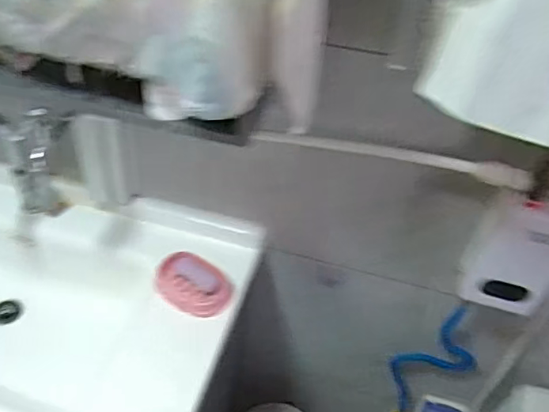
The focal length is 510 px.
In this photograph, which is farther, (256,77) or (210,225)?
(210,225)

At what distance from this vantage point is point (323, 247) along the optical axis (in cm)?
98.8

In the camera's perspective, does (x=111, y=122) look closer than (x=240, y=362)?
Yes

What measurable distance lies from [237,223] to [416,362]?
492mm

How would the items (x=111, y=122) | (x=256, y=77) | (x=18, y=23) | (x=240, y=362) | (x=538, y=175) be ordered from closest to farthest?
(x=256, y=77), (x=18, y=23), (x=538, y=175), (x=111, y=122), (x=240, y=362)

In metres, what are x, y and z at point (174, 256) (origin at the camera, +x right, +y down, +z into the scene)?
(-0.174, 0.089, 0.865)

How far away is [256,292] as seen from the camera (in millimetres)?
1081

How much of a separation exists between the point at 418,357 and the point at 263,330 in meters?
0.333

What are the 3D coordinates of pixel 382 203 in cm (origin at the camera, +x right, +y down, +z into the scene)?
(18.2, 0.0, 90.6)

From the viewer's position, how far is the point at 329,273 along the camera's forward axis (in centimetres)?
100.6

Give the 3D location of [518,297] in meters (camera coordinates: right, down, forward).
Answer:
(0.359, 0.140, 0.793)

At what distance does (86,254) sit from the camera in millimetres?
976

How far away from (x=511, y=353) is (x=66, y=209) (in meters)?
0.902

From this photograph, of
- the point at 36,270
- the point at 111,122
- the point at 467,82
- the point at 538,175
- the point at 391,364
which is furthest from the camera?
the point at 391,364

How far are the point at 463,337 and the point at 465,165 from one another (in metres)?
0.407

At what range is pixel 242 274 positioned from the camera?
93.8cm

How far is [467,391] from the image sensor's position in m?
1.105

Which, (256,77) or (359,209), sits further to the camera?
(359,209)

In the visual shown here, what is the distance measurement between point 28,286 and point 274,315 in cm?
51.9

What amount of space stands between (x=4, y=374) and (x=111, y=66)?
65.2 centimetres

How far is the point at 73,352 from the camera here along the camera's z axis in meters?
0.961

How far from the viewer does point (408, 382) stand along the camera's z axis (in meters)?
1.141

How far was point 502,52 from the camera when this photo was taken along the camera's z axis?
0.495m
